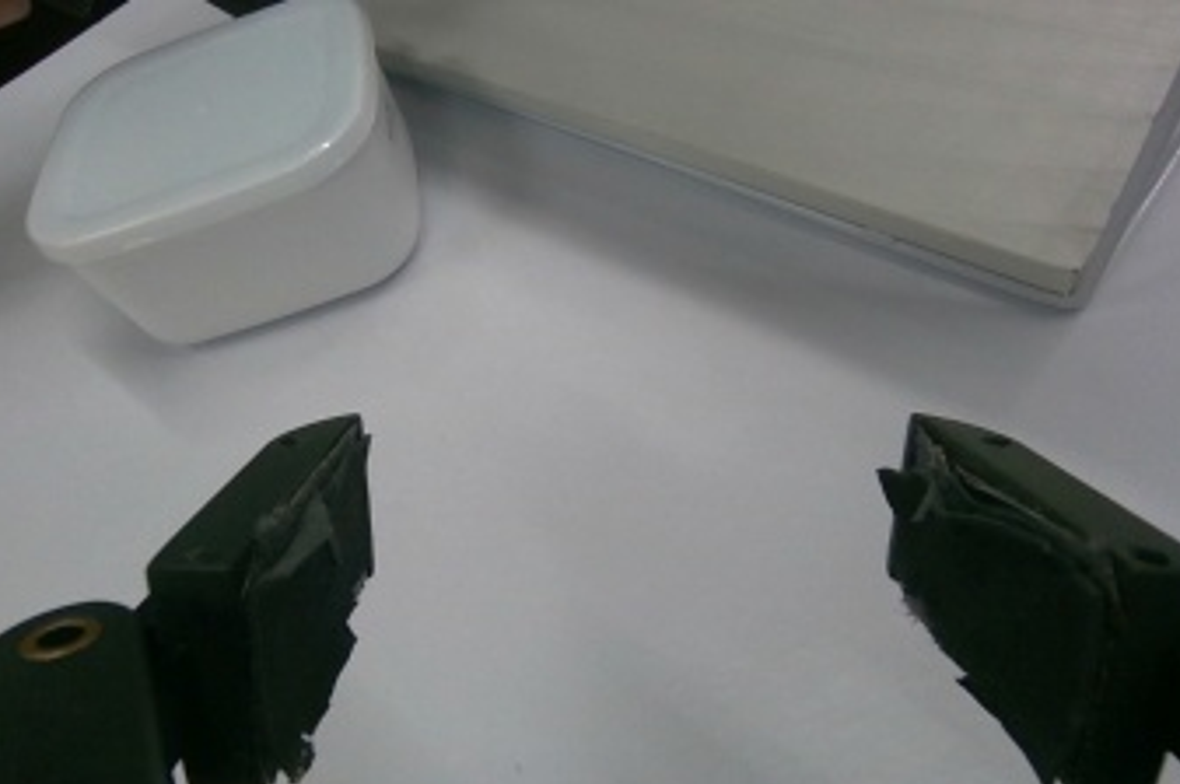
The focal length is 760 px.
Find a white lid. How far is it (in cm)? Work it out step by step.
Pixel: (218, 124)
Edge pixels: (36, 190), (371, 67)
Size in the image = √((371 − 36)² + (190 − 67)²) = 357 px
Physical size ≈ 12.6 cm
Distance from the camera = focal length × physical size / size in the image = 760 × 12.6 / 357 = 26.8 cm
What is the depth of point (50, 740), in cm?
5.4
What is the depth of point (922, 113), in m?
0.249
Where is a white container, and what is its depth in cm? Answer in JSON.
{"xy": [225, 201], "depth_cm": 23.6}
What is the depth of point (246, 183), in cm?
23.5
